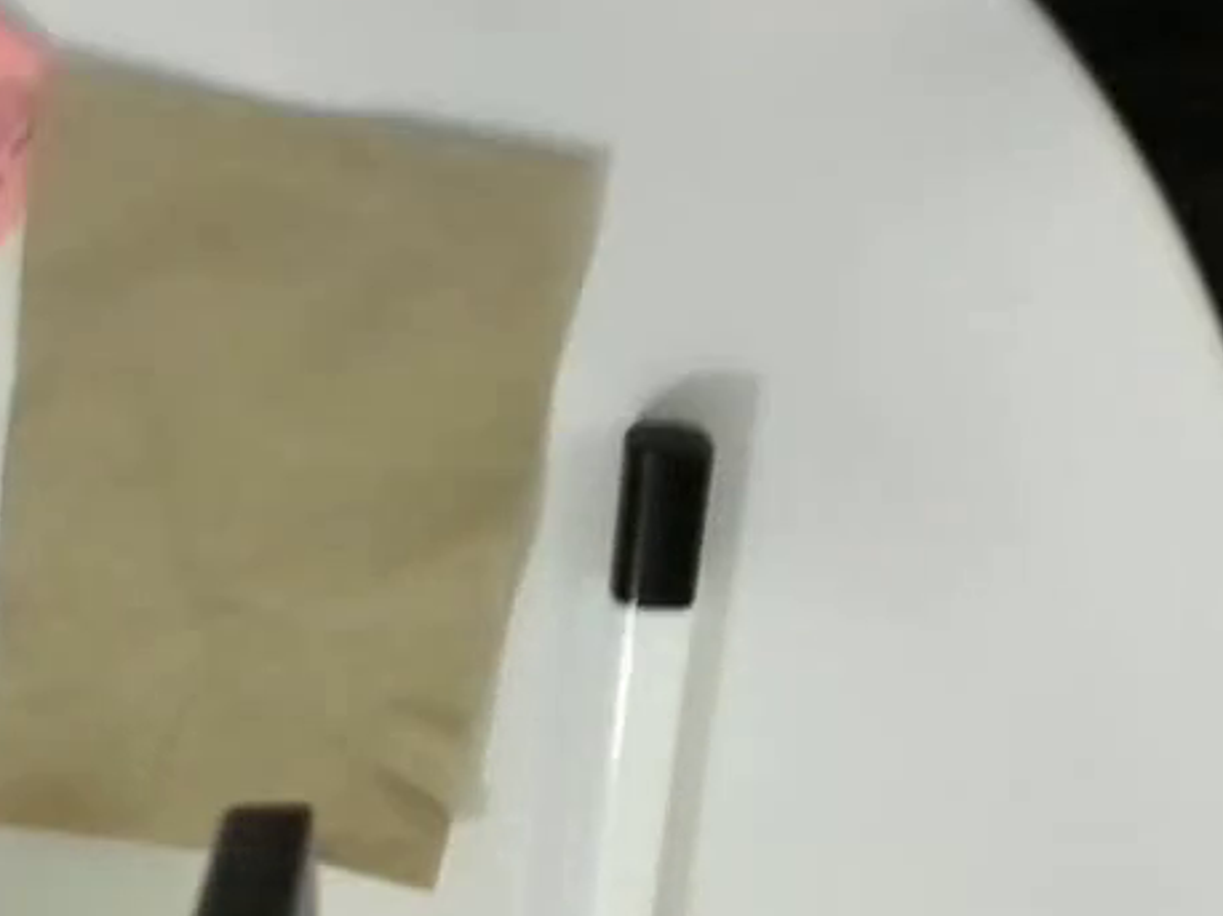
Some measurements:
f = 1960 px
Q: I need the width of the brown napkin at pixel <305, 268>. Tell me briefly.
A: Around 10.6 centimetres, I'd say.
Q: Along its longest axis, how long is the brown napkin at pixel <305, 268>? Tell me briefly.
A: Best guess, 15.5 centimetres.
Q: Estimate depth: the brown napkin at pixel <305, 268>. Tell me briefly.
A: Estimated at 37.6 centimetres.
